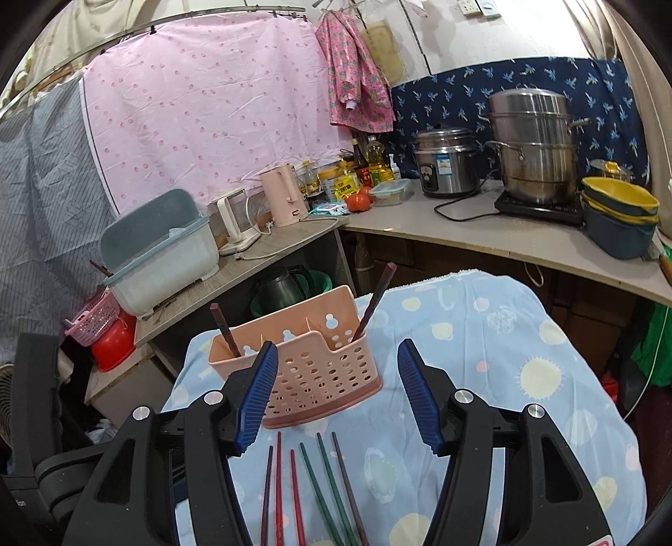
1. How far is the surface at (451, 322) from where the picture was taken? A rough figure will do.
From where the picture was taken, the surface at (451, 322) is about 39 centimeters away.
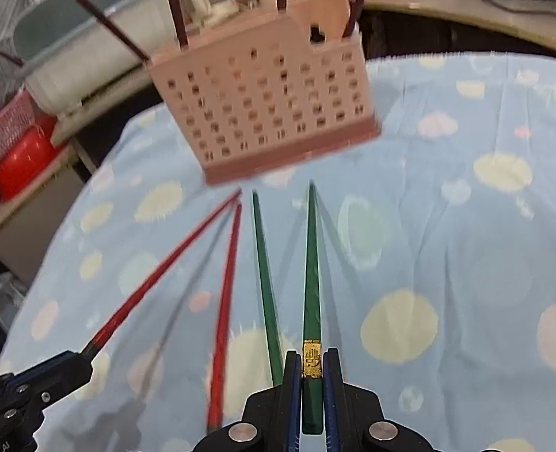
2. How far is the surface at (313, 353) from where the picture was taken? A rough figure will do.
From where the picture was taken, the surface at (313, 353) is about 12 centimeters away.
